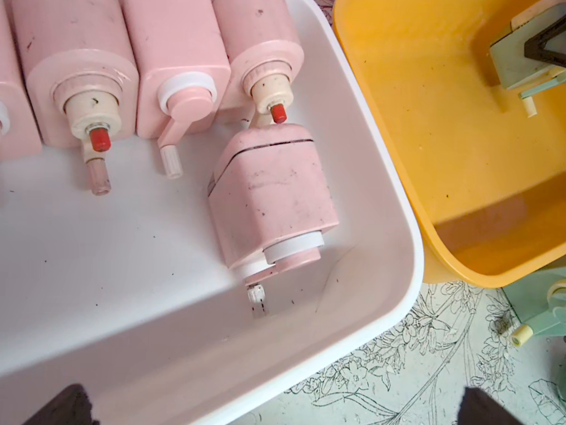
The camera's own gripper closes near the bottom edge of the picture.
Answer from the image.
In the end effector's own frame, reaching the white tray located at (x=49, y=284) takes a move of 13.1 centimeters to the left, 5.3 centimeters down and 11.0 centimeters forward.
